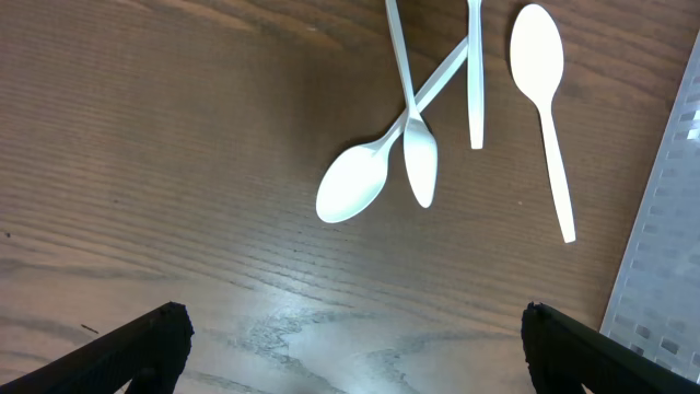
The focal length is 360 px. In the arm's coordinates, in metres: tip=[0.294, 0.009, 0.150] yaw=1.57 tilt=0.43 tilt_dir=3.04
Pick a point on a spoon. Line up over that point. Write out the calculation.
Spoon: at (536, 39)
Going straight down, the gripper lands at: (340, 237)
Error right in the picture ≈ 0.132 m
Error up in the picture ≈ 0.138 m
Picture right, in the arm's axes = (cos(yaw), sin(yaw)) = (cos(1.57), sin(1.57)) = (0.001, 1.000)
Picture up, in the arm's axes = (-sin(yaw), cos(yaw)) = (-1.000, 0.001)
Move = error right · picture right + error up · picture up = 0.132 · (0.001, 1.000) + 0.138 · (-1.000, 0.001) = (-0.138, 0.132) m
New position = tip + move = (0.294, 0.009) + (-0.138, 0.132) = (0.156, 0.141) m
Distance to move = √((-0.138)² + 0.132²) = 0.191 m
Lined up to begin with (within 0.02 m)? 0.191 ≥ 0.02, so no
